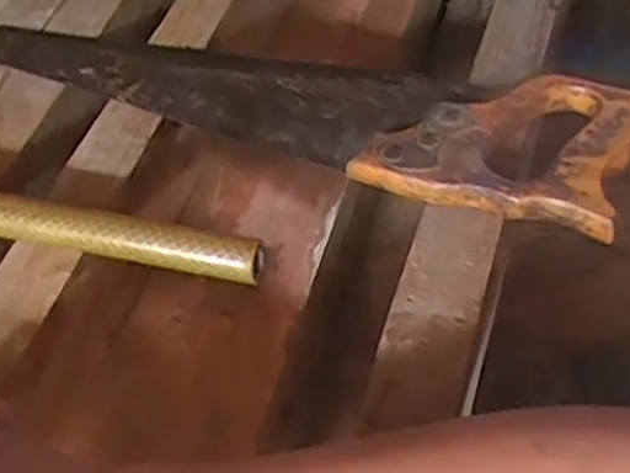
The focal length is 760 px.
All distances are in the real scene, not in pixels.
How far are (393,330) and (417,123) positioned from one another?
0.138 m

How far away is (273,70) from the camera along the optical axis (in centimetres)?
55.0

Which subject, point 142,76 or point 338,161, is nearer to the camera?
point 338,161

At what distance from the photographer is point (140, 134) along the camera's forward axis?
0.538 m

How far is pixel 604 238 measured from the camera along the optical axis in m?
0.430

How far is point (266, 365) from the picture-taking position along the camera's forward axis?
48.5 centimetres

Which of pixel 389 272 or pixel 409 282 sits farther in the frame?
pixel 389 272

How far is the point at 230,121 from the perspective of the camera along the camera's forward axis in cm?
53.4

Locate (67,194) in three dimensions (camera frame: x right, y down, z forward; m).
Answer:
(-0.170, -0.029, 0.526)

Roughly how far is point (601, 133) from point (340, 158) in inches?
6.37

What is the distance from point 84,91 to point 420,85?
0.251 m

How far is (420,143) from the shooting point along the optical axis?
0.473 meters

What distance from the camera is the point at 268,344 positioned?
49.3 centimetres

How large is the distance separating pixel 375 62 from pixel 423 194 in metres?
0.239

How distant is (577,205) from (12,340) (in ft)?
1.095

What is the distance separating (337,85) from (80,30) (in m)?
0.241

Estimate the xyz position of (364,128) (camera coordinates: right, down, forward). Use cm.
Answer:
(3.3, -7.2, 50.8)

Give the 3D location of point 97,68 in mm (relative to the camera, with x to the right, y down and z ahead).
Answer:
(-165, -128, 585)

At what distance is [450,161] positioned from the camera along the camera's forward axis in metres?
0.463

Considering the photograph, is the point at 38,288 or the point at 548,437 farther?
the point at 38,288

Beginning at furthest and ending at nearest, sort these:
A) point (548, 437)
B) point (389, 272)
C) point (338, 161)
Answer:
point (389, 272) > point (338, 161) > point (548, 437)

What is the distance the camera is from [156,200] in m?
0.570

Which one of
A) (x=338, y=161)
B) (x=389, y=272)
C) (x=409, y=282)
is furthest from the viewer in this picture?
(x=389, y=272)
